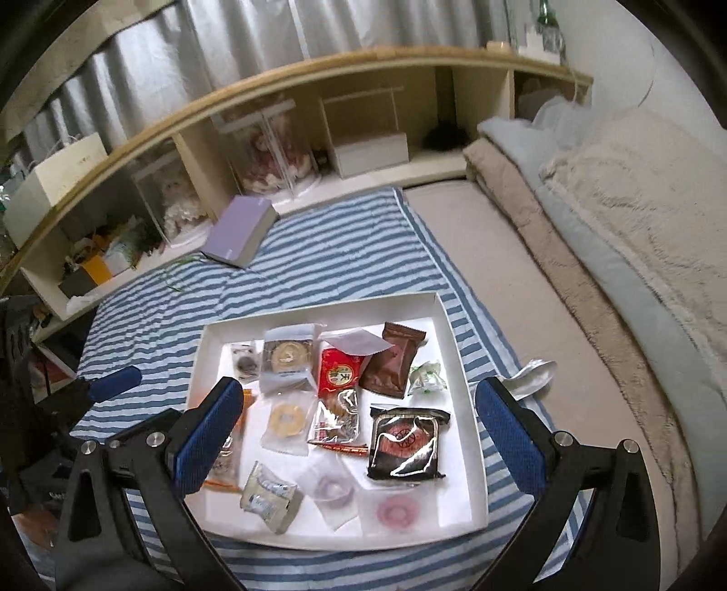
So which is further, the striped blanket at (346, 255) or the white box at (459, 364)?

striped blanket

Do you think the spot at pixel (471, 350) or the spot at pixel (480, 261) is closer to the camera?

spot at pixel (471, 350)

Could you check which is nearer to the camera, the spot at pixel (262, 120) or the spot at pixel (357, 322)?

spot at pixel (357, 322)

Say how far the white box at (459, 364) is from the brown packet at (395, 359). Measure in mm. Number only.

76

